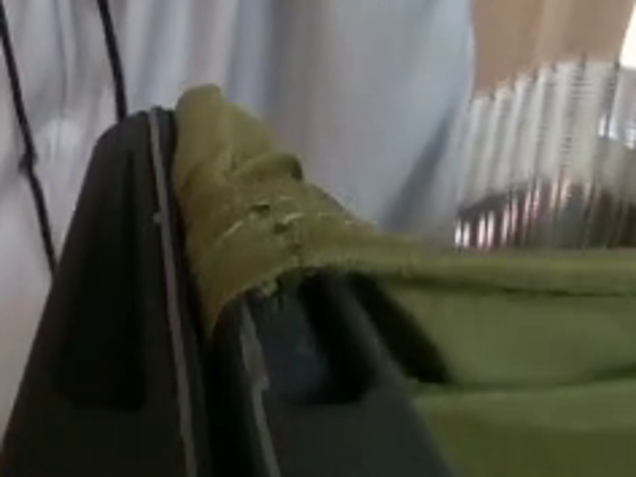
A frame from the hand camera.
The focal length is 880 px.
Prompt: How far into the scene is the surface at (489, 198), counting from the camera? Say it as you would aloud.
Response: one hundred centimetres

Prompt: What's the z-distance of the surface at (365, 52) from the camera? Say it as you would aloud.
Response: thirty-four centimetres

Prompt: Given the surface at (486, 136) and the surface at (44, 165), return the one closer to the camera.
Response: the surface at (44, 165)

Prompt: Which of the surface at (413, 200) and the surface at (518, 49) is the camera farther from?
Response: the surface at (518, 49)

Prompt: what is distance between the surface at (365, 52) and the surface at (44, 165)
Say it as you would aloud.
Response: fifteen centimetres

